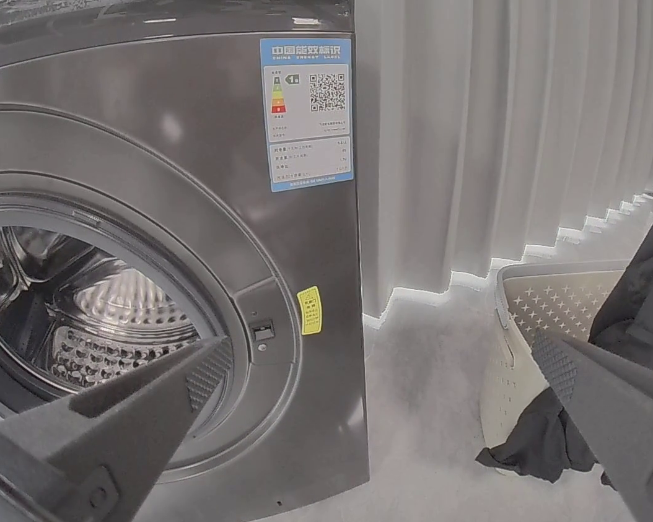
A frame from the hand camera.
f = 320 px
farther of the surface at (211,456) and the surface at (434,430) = The surface at (434,430)
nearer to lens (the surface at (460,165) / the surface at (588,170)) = The surface at (460,165)
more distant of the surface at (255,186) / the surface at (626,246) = The surface at (626,246)
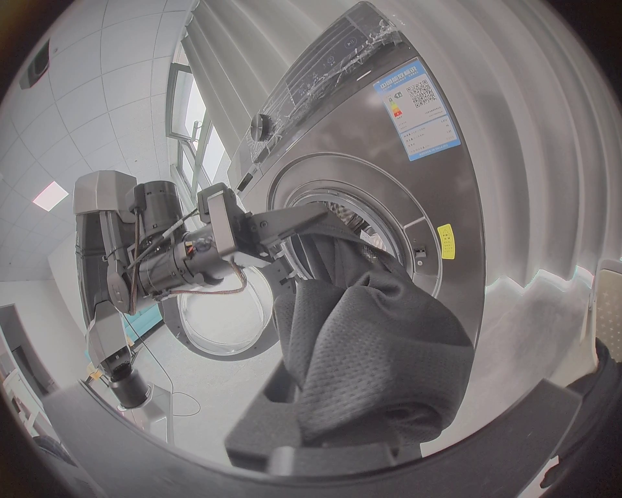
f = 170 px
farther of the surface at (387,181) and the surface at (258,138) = The surface at (258,138)
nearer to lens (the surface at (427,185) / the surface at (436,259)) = The surface at (427,185)
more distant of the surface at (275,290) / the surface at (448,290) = The surface at (275,290)
